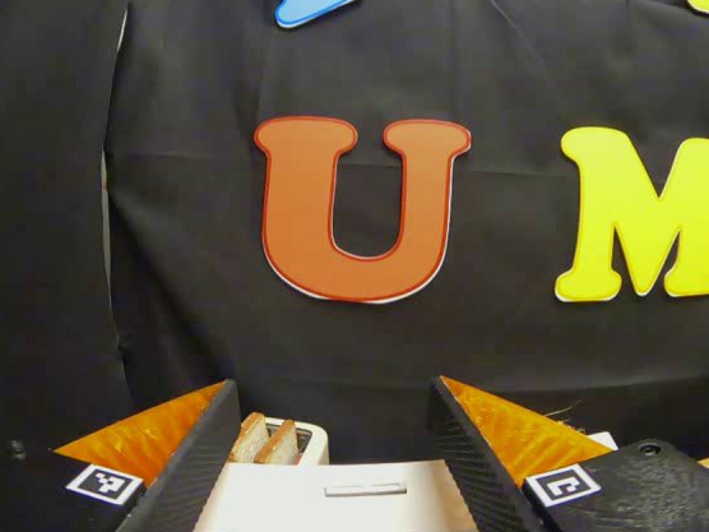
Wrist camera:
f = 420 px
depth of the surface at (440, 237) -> It's 0.578 meters away.
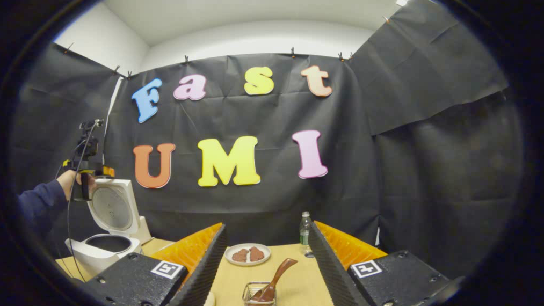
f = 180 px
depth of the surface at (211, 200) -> It's 0.865 meters away.
